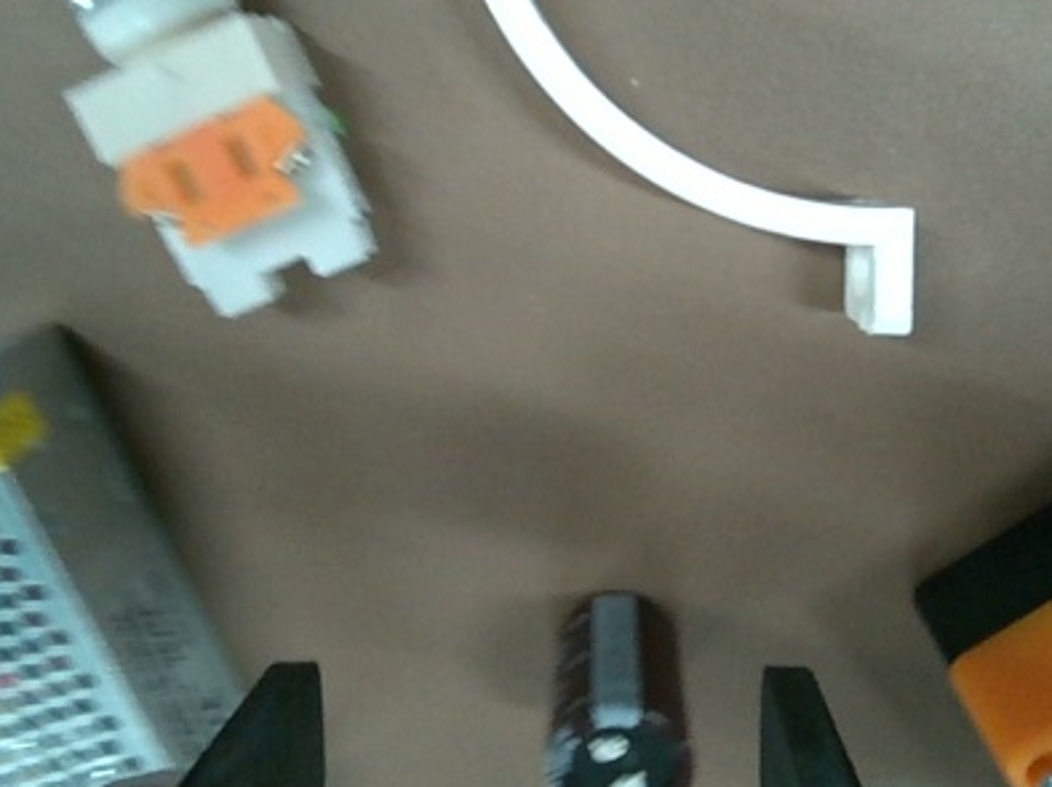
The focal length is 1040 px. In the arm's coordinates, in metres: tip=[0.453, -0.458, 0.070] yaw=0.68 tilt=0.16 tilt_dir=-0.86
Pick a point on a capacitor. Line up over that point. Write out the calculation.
Capacitor: at (623, 705)
Going straight down, the gripper lands at: (556, 541)
Gap right in the picture: about 0.014 m
Gap up in the picture: about -0.014 m
Picture right, in the arm's axes = (cos(yaw), sin(yaw)) = (cos(0.68), sin(0.68)) = (0.778, 0.629)
Picture up, in the arm's axes = (-sin(yaw), cos(yaw)) = (-0.629, 0.778)
Move = gap right * picture right + gap up * picture up = 0.014 * (0.778, 0.629) + (-0.014) * (-0.629, 0.778) = (0.020, -0.002) m
Target = tip + move = (0.453, -0.458) + (0.020, -0.002) = (0.473, -0.460) m
Distance to move = sqrt(0.020^2 + (-0.002)^2) = 0.02010 m
Lined up before the move (within 0.02 m)? 0.02010 >= 0.02, so no
